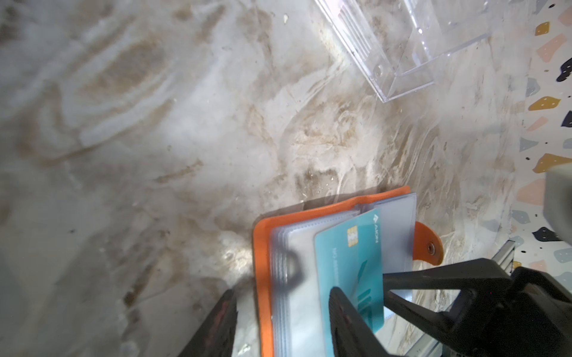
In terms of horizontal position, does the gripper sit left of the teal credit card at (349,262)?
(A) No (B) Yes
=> B
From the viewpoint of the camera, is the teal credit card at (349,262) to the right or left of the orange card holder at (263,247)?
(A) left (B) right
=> B
